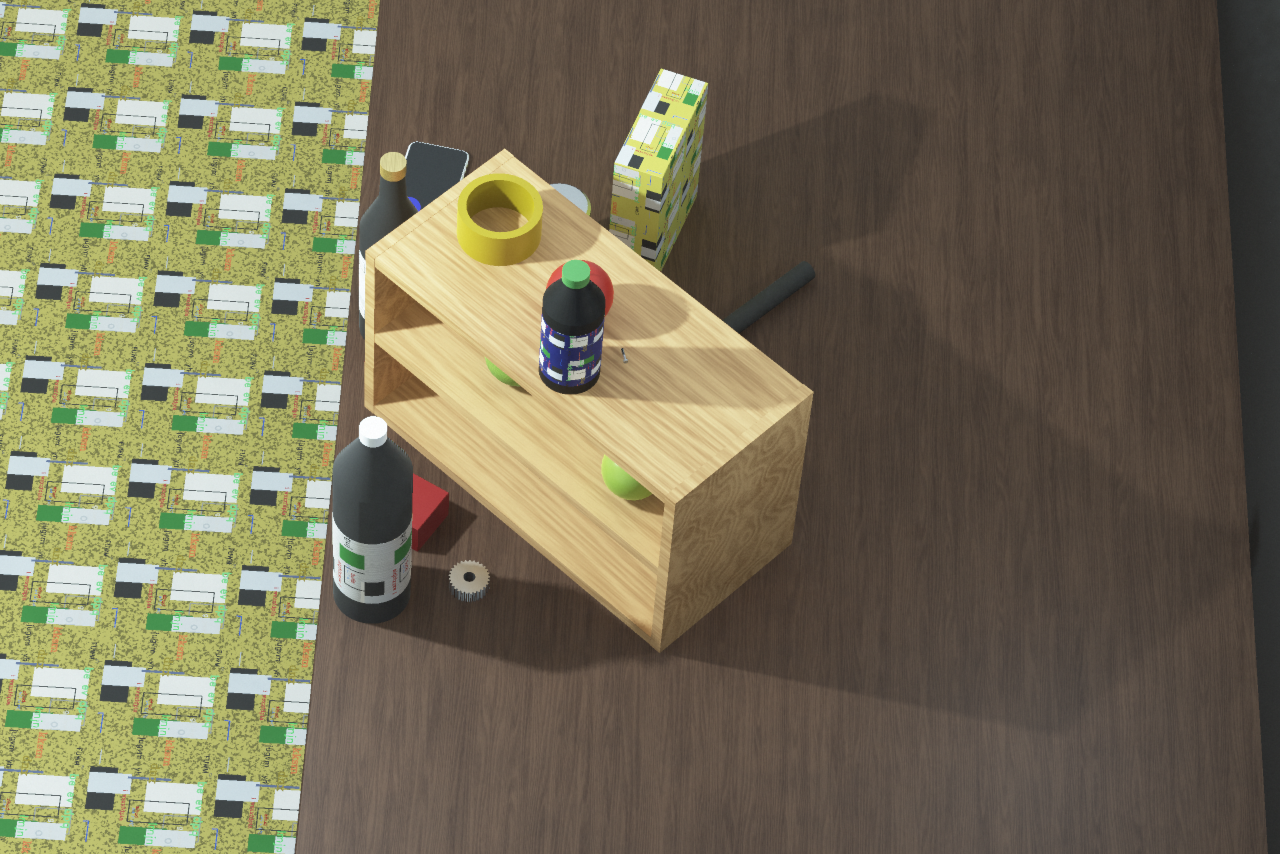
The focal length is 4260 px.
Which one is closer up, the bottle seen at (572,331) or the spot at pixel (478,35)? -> The bottle seen at (572,331)
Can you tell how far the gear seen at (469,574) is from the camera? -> 4.84 meters
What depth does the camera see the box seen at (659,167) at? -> 4.97 meters
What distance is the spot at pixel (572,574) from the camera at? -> 4.86 meters
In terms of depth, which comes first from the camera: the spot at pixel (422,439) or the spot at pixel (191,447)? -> The spot at pixel (422,439)
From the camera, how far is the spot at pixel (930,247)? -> 5.19 meters
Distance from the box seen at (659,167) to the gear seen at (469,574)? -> 0.53 meters
